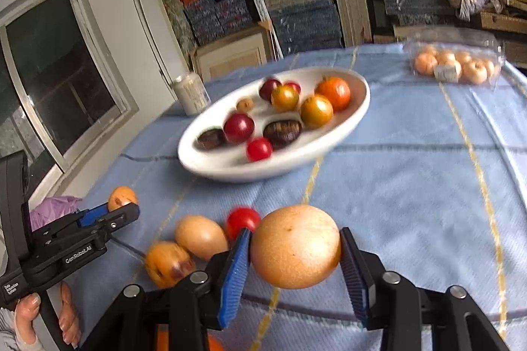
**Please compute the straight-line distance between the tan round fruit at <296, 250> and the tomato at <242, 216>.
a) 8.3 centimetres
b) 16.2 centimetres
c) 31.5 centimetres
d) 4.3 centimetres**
a

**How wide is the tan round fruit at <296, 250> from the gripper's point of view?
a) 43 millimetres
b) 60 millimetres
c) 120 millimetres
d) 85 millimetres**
a

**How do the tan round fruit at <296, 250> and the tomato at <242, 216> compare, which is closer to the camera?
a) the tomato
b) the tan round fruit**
b

